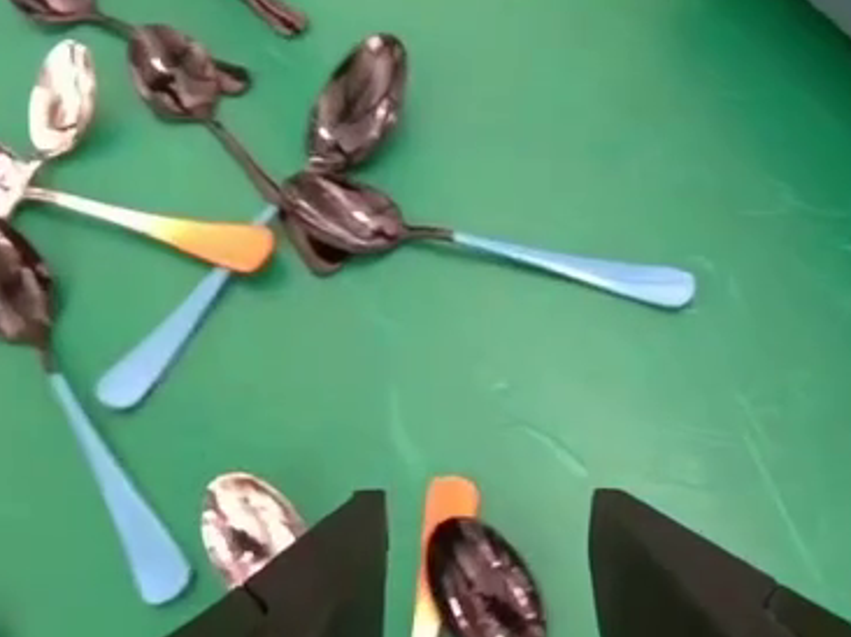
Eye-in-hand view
The shiny spoon bowl at pixel x=491, y=598 has a depth from the camera of 24 centimetres.
The axial distance from the jaws to the orange-handled spoon at pixel x=452, y=498 is 15 centimetres.
Lining the jaws up with the shiny spoon bowl at pixel x=491, y=598 requires a translation of 2 centimetres to the right and 9 centimetres down.
